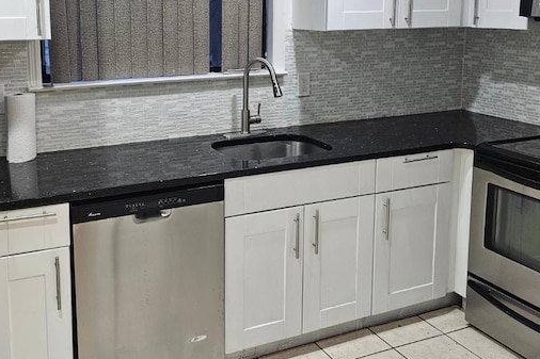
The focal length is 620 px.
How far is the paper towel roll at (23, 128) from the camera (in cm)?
254.1
